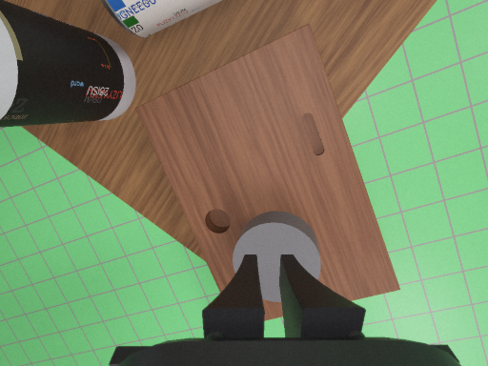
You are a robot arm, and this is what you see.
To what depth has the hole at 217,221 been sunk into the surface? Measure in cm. 1.1 cm.
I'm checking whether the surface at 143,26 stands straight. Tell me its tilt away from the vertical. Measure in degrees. 15 degrees.
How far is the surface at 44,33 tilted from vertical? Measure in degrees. 0 degrees.
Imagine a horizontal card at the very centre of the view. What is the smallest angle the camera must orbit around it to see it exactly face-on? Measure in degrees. 18 degrees.
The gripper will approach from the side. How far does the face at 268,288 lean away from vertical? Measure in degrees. 90 degrees.
